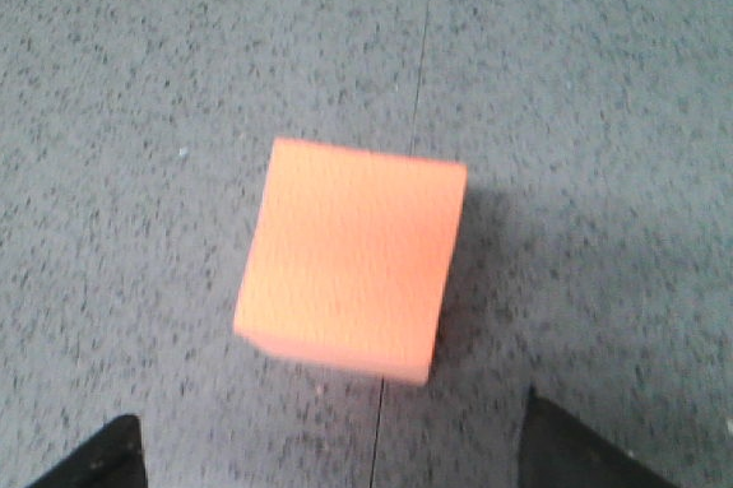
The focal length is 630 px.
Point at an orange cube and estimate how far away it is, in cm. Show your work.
Pixel: (352, 252)
Edge pixels: (254, 237), (446, 276)
Apparent size = sqrt((446 - 254)**2 + (276 - 237)**2) = 196 px
Actual size ~ 5.9 cm
Depth = focal length * actual size / apparent size = 630 * 5.9 / 196 = 19.0 cm
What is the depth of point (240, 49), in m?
0.276
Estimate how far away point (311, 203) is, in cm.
19.1
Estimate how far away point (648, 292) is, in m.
0.234
